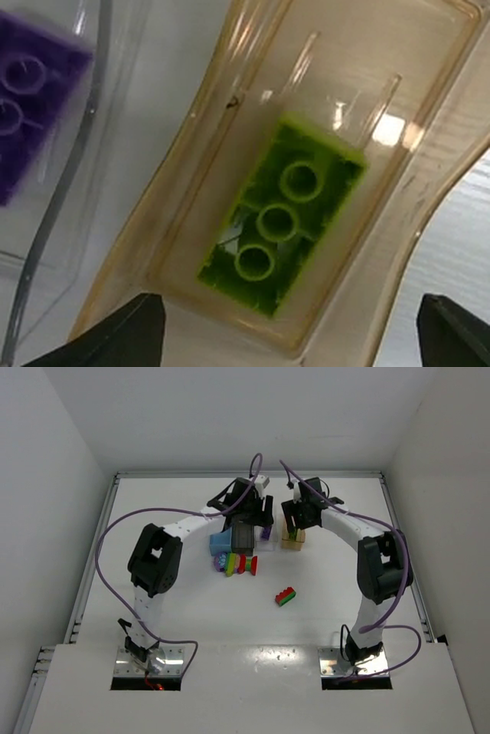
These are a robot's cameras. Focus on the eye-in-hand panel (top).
I'd like to know the distance between the spot at x=473, y=43 and the lime-green brick at pixel x=283, y=225.
A. 0.093m B. 0.152m C. 0.058m D. 0.247m
A
Camera-wise, the lime-green brick at pixel x=283, y=225 or the spot at x=27, y=331, which is closer?
A. the lime-green brick at pixel x=283, y=225 B. the spot at x=27, y=331
A
Range to the spot at x=406, y=38?
A. 0.456m B. 0.981m C. 0.212m
C
I want to know how far the spot at x=76, y=154 is from the camera.
A. 0.416m B. 0.124m C. 0.227m D. 0.068m
C
How distant is the spot at x=351, y=223 from the spot at x=406, y=38?
A. 0.121m B. 0.212m C. 0.371m D. 0.069m
D
